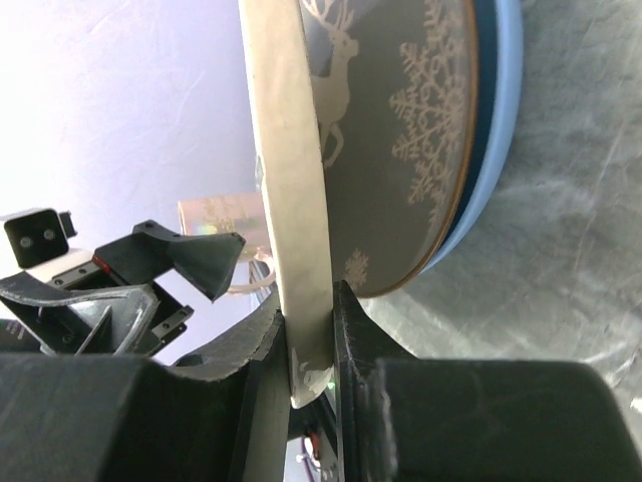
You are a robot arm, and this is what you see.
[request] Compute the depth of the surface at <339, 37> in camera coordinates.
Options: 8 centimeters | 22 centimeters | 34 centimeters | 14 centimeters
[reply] 22 centimeters
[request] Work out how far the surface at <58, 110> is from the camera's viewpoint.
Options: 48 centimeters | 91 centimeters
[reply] 48 centimeters
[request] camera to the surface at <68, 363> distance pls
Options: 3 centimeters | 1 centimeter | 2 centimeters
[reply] 3 centimeters
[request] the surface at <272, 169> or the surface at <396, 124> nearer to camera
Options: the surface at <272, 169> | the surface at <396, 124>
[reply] the surface at <272, 169>
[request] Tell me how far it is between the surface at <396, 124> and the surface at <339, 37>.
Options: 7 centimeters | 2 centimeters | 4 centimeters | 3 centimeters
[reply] 7 centimeters
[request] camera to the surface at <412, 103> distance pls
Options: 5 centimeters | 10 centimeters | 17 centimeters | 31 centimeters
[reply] 17 centimeters
